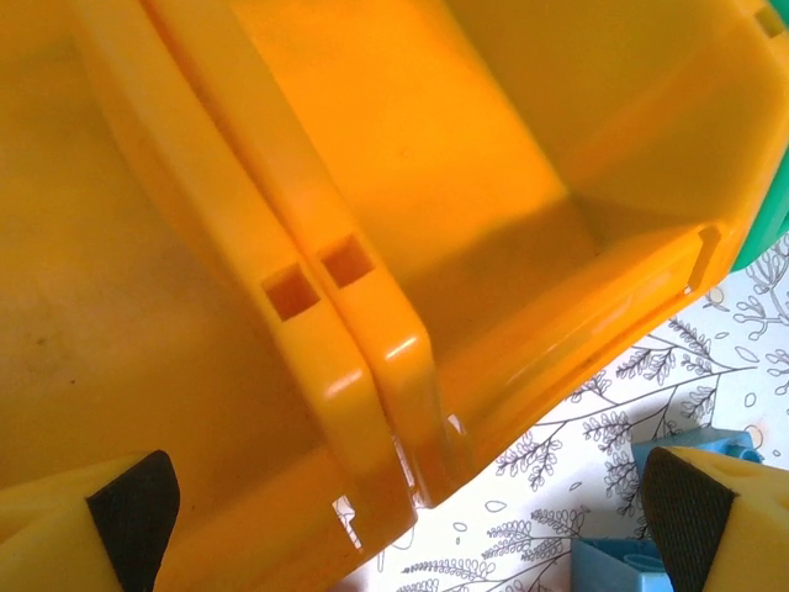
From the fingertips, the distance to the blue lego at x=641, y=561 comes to 90 mm.
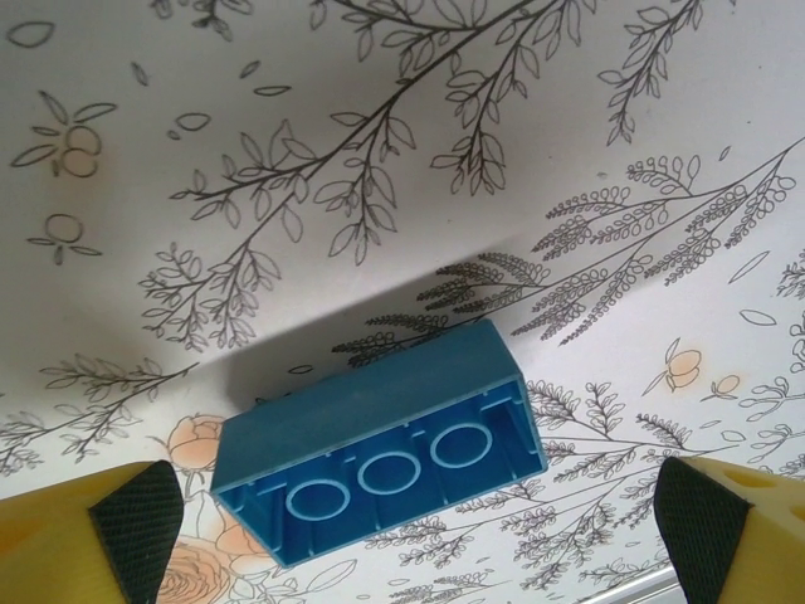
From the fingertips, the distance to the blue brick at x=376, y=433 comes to 13 mm.
